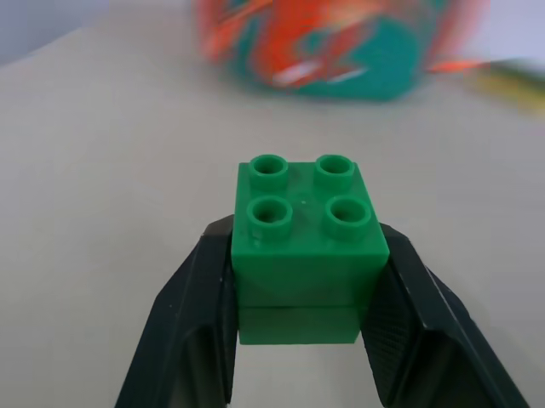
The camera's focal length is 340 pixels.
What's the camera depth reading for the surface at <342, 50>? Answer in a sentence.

The surface at <342, 50> has a depth from the camera of 272 millimetres.

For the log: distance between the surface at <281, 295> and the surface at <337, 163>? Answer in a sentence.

distance from the surface at <281, 295> to the surface at <337, 163> is roughly 36 millimetres

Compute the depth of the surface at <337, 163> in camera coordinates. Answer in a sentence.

The range from the camera to the surface at <337, 163> is 85 millimetres.

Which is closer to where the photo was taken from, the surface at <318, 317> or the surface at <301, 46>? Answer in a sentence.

Of the surface at <318, 317> and the surface at <301, 46>, nearest the camera position is the surface at <318, 317>.

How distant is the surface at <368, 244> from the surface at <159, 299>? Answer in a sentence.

As the crow flies, the surface at <159, 299> to the surface at <368, 244> is 42 millimetres.

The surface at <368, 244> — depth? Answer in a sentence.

The range from the camera to the surface at <368, 244> is 68 millimetres.

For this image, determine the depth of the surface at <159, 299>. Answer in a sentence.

Along the camera's viewing axis, the surface at <159, 299> is 63 millimetres out.

